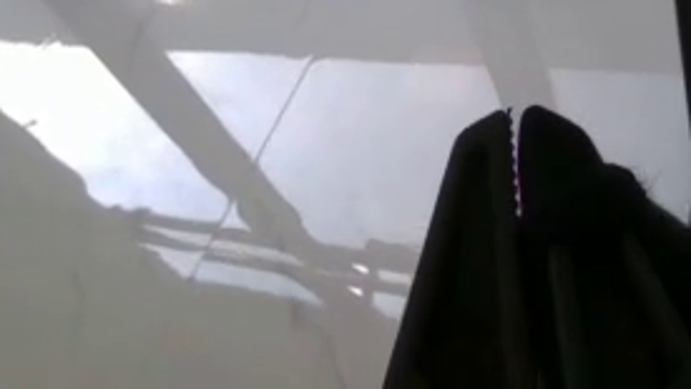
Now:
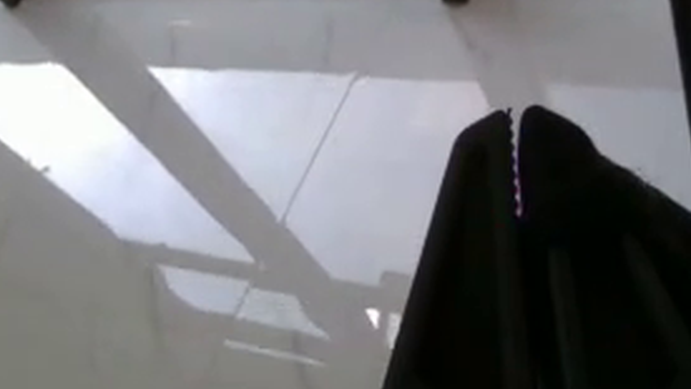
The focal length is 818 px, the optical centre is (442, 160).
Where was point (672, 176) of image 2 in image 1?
[659, 85]
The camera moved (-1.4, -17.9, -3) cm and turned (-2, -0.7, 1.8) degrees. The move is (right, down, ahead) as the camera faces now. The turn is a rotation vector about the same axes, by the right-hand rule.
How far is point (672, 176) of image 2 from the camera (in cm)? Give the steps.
Match in image 1: (659, 85)
Lens distortion: small
With the camera's turn undone = (659, 85) rotated by (2, 0.7, -1.8) degrees = (668, 49)
Disparity in y = 49 − 176 = -127 px
Pixels from centre = 49 − 160 = -111 px
Depth = (focal length × move down − pixels from centre × move ahead) ÷ disparity = (818 × (-17.9) − (-111) × (-3)) ÷ (-127) = (-14642.2 − 333) ÷ (-127) = -14975.2 ÷ (-127) = 117.9 cm
